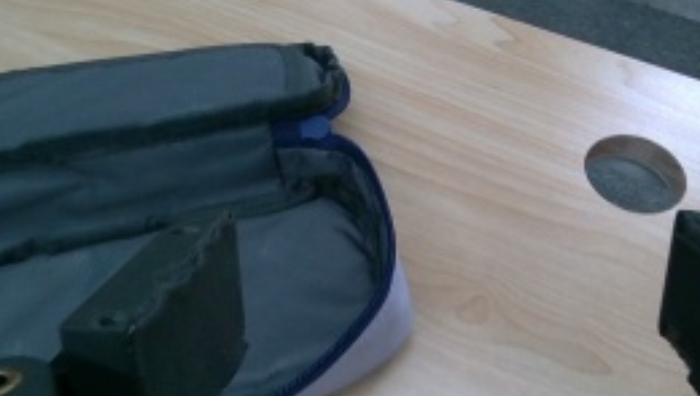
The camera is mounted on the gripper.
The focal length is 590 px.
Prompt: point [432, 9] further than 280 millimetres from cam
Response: Yes.

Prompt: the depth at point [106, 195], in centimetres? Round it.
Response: That's 26 centimetres.

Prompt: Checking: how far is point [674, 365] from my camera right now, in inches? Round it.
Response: The depth is 9 inches.

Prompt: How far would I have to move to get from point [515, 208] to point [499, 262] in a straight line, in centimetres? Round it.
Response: I'd say 3 centimetres.

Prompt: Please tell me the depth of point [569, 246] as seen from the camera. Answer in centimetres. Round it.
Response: Roughly 25 centimetres from the viewpoint.

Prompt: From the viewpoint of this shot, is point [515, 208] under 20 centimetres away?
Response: No.

